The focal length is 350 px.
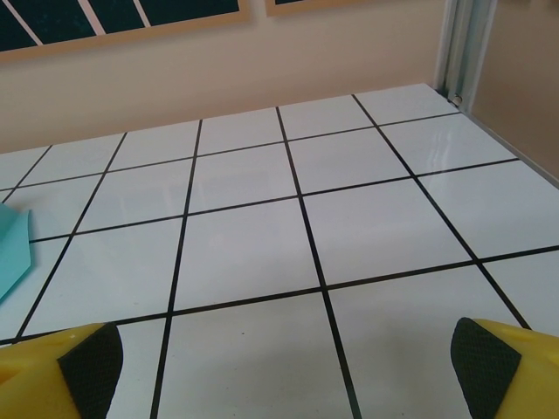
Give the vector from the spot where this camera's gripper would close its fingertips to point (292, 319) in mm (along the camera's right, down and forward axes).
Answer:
(6, 29, 113)

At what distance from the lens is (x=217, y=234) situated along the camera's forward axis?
10.75 inches

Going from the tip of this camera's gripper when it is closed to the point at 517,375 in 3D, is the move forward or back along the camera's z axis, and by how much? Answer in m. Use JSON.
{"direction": "back", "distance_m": 0.024}

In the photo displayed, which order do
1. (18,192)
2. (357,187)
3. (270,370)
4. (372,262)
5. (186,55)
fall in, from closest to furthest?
(270,370) < (372,262) < (357,187) < (18,192) < (186,55)

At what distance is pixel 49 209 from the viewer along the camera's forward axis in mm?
332

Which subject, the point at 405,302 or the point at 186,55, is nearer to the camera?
the point at 405,302

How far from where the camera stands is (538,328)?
18.2 cm

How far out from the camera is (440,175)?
0.294 meters

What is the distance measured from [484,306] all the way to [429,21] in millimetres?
382

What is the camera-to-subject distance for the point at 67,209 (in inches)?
12.89

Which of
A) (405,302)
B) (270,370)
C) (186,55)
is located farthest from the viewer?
(186,55)

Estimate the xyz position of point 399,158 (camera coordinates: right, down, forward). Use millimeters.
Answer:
(113, -51, 322)

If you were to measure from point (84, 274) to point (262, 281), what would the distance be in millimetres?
138

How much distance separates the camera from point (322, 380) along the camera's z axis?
0.176 metres

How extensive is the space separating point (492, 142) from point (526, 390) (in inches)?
12.38

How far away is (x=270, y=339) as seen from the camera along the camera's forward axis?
19.7 centimetres

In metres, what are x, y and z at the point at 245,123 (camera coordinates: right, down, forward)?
(-0.041, -0.110, 0.421)

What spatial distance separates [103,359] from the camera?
0.086 metres

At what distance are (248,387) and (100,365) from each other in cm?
11.1

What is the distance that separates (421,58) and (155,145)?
362mm

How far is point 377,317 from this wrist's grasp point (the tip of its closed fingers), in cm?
12.2

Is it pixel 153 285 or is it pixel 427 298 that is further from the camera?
pixel 153 285

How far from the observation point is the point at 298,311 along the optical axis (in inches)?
8.24

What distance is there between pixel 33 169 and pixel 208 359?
0.351m

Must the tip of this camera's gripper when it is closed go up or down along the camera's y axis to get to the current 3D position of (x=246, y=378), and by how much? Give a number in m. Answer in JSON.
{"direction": "down", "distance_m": 0.053}

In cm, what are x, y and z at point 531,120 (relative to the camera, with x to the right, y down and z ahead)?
(26.4, -9.8, 35.8)

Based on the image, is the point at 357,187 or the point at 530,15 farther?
the point at 530,15
